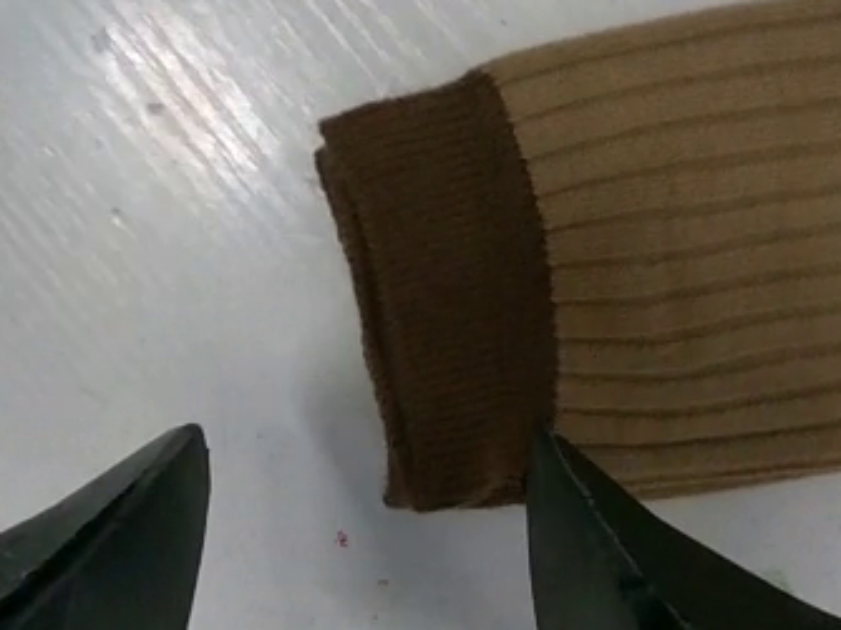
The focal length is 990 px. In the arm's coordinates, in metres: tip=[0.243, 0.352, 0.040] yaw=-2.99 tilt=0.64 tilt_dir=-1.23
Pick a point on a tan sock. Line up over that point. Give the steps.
Tan sock: at (832, 238)
Spot straight below the gripper: (385, 412)
Error right in the image: about 0.070 m
Error up in the image: about 0.031 m
Image right, in the arm's axes = (cos(yaw), sin(yaw)) = (cos(-2.99), sin(-2.99)) = (-0.989, -0.151)
Image up, in the arm's axes = (-sin(yaw), cos(yaw)) = (0.151, -0.989)
Move = error right * image right + error up * image up = 0.070 * (-0.989, -0.151) + 0.031 * (0.151, -0.989) = (-0.065, -0.041) m
New position = tip + move = (0.243, 0.352) + (-0.065, -0.041) = (0.178, 0.311) m
Length of the move = sqrt((-0.065)^2 + (-0.041)^2) = 0.077 m
Already lined up (within 0.02 m)? 0.077 >= 0.02, so no
